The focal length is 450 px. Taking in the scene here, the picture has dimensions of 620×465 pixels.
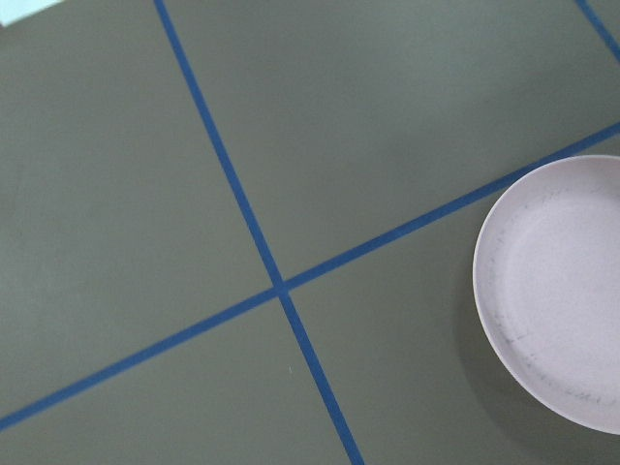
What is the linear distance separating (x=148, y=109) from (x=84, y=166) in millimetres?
86

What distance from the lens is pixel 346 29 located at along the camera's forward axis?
0.476 metres

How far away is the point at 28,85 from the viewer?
0.481 m

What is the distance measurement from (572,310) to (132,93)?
473 millimetres

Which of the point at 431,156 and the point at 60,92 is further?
the point at 60,92

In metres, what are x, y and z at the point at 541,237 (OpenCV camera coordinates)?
(0.208, 0.002, 0.407)

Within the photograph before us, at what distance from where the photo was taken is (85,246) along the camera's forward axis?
1.418 feet

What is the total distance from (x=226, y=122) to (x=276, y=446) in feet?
1.008

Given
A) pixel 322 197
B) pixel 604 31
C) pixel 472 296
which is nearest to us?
pixel 472 296

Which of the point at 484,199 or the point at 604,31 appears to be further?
the point at 604,31

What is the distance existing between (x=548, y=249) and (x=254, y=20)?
0.376 metres

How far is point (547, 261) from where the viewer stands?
0.402m

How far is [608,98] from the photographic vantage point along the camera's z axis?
442 millimetres

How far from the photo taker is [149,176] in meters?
0.447

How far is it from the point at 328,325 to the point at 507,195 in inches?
7.63

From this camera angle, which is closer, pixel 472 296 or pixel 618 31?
pixel 472 296

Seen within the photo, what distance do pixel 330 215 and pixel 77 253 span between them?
0.245 meters

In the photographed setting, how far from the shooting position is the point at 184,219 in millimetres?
434

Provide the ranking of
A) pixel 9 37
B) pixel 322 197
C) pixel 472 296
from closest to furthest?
pixel 472 296, pixel 322 197, pixel 9 37

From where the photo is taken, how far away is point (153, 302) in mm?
415

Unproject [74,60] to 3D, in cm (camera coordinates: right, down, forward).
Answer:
(-25.5, -18.9, 48.5)

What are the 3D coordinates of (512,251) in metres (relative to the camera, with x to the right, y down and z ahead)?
(0.181, 0.015, 0.404)

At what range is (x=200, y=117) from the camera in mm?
460
